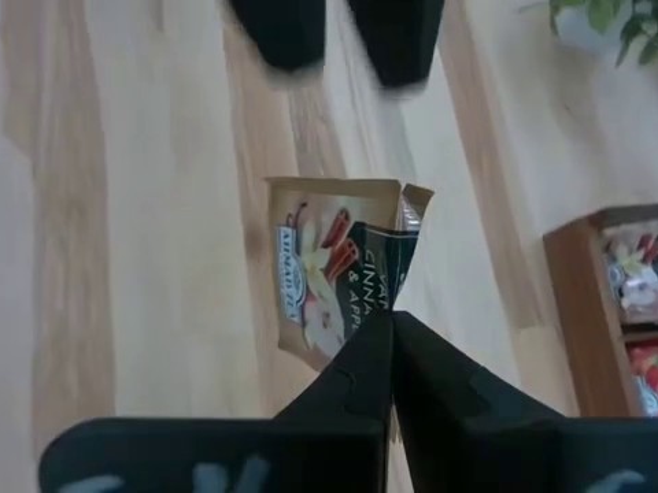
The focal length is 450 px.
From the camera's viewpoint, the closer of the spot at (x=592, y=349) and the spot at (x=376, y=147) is the spot at (x=592, y=349).
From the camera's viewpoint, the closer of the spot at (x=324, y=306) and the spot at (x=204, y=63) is the spot at (x=324, y=306).
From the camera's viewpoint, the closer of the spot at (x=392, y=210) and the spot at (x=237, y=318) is the spot at (x=392, y=210).
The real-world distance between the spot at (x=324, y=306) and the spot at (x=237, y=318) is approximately 17.6 cm.
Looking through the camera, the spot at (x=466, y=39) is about 37.5 cm away.
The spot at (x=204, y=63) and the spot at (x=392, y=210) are 28.8 cm apart.
